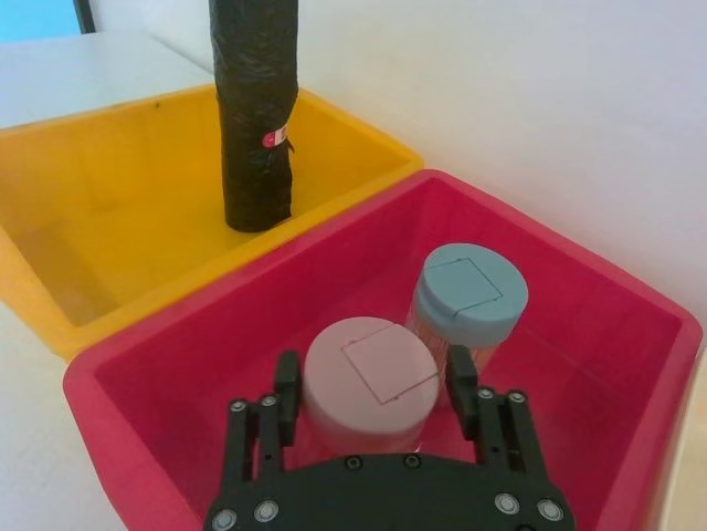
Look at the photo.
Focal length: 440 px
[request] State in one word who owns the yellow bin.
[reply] Unknown
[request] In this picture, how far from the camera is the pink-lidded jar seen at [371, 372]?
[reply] 0.158 m
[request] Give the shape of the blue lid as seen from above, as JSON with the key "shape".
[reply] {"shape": "round"}
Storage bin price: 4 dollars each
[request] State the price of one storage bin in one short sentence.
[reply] One storage bin costs 4 dollars.
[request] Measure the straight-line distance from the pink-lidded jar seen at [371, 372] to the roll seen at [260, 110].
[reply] 0.164 m
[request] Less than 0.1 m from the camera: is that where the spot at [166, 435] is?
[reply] no
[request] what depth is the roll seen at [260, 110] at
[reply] 0.244 m
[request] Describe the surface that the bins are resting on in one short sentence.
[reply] The bins are resting on a white surface next to a pale wall.
